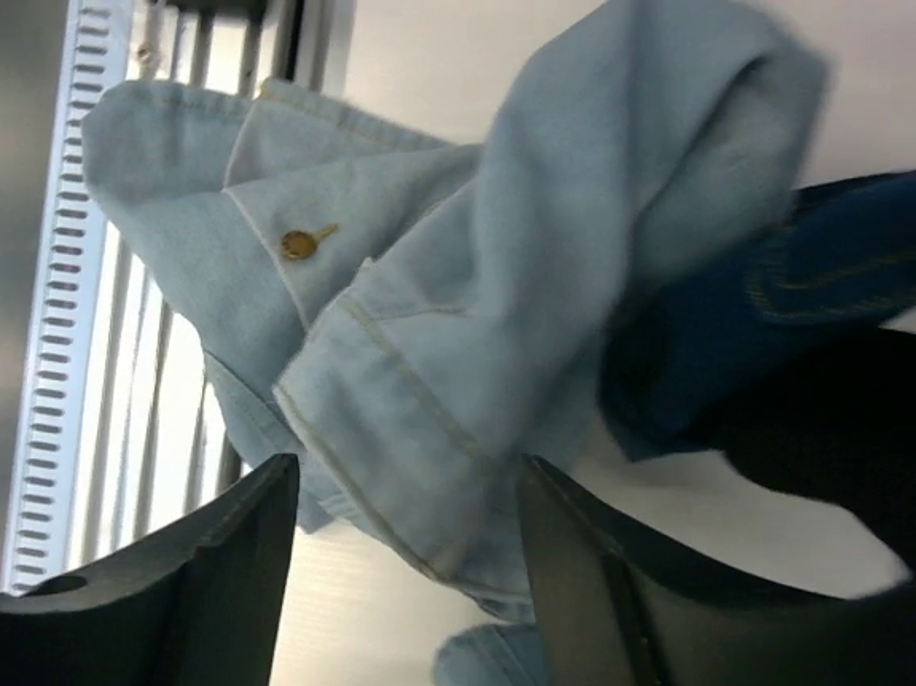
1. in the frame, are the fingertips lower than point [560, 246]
Yes.
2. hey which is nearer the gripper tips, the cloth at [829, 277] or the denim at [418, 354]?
The denim.
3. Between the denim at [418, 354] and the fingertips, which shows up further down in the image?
The fingertips.
